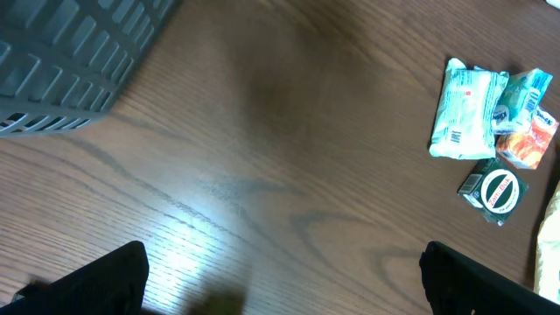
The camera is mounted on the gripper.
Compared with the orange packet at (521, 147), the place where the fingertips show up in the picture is lower.
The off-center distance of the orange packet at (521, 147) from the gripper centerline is 30.2 cm to the right.
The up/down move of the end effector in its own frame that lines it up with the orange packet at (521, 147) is 7.1 cm down.
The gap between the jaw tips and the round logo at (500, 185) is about 38.2 cm.
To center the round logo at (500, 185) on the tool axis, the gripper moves 27.7 cm to the right and 11.5 cm down.
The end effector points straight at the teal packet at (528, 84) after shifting 28.9 cm to the right and 0.5 cm up.
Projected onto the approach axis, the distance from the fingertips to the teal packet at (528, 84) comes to 26.5 cm.
